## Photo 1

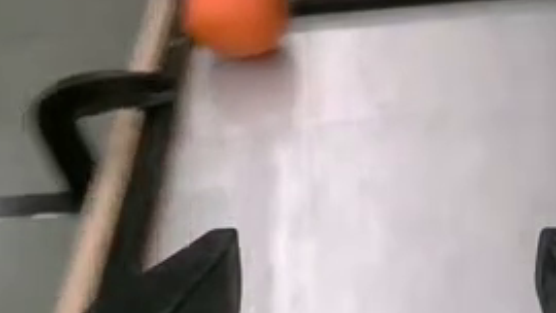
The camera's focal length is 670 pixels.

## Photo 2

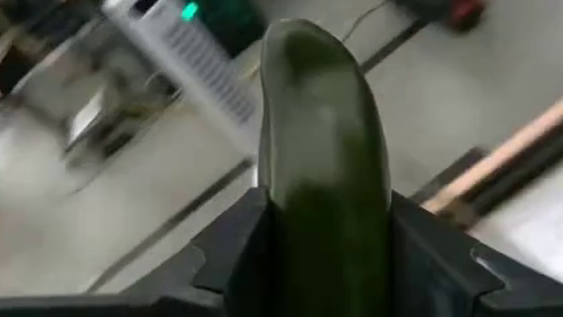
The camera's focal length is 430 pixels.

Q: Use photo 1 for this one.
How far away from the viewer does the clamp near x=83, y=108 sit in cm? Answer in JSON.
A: {"answer_cm": 46.4}
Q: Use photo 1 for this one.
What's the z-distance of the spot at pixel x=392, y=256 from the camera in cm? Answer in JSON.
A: {"answer_cm": 37.5}
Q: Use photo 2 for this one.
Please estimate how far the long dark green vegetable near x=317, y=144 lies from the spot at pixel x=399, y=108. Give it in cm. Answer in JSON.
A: {"answer_cm": 161.5}
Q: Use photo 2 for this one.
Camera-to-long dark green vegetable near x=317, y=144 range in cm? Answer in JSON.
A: {"answer_cm": 9.3}
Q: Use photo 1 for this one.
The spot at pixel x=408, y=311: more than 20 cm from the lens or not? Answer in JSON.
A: {"answer": true}
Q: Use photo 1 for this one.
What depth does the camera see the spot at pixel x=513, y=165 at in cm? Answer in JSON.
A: {"answer_cm": 40.5}
